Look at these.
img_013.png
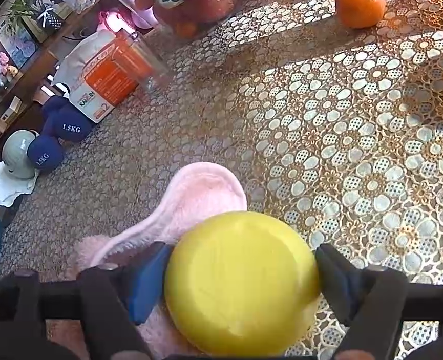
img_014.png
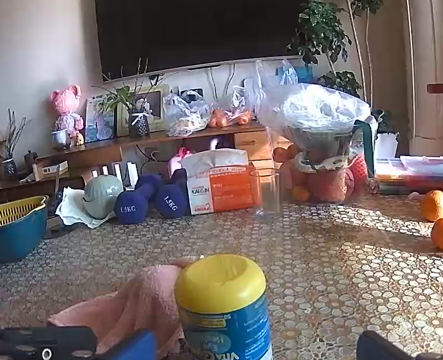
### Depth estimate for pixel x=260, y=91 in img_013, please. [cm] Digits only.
37.1

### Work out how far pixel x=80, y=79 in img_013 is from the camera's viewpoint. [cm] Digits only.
55.1

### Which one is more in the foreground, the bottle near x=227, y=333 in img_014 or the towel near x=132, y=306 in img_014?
bottle

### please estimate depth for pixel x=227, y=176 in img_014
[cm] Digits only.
68.9

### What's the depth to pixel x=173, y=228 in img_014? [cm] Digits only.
65.6

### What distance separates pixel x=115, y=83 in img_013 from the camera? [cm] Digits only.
55.9

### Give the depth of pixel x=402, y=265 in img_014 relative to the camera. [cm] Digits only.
42.9

